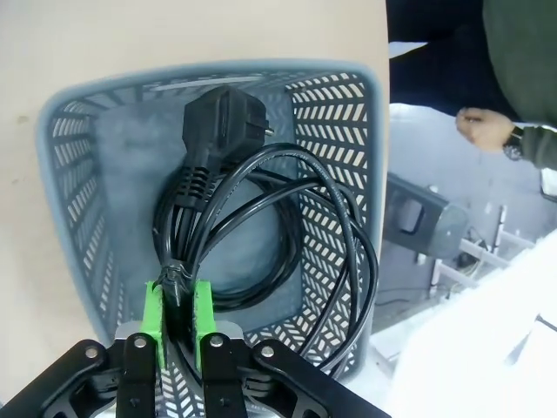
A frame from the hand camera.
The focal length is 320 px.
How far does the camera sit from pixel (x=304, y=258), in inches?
14.6 in
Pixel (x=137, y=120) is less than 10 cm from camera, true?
No
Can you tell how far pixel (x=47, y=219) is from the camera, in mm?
320 mm
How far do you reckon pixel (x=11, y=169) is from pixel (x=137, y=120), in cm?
19.8 cm
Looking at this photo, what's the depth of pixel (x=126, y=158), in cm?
30.1 cm
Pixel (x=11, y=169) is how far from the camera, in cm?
30.2 cm
